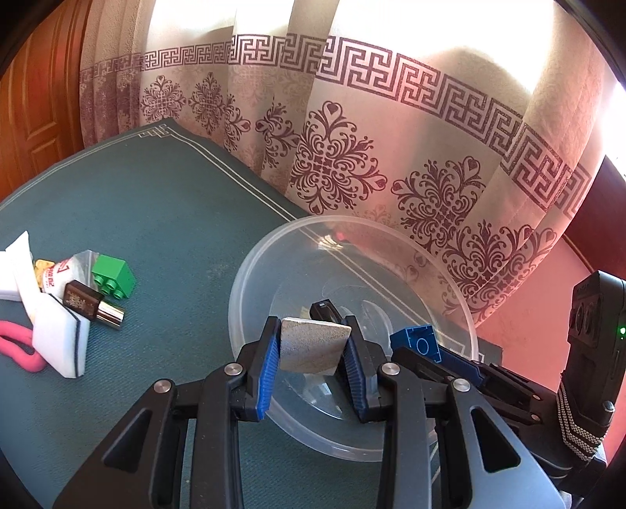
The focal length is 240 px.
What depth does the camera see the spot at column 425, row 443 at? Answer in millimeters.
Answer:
Roughly 42 millimeters.
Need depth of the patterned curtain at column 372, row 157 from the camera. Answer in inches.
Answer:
I'd estimate 9.0 inches.
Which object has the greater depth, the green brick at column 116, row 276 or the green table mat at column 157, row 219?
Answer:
That would be the green table mat.
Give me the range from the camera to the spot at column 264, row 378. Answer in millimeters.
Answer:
The camera is 76 millimeters from the spot at column 264, row 378.
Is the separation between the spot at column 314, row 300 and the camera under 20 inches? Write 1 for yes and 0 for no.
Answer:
1
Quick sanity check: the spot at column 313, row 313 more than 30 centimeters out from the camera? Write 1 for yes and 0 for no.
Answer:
0
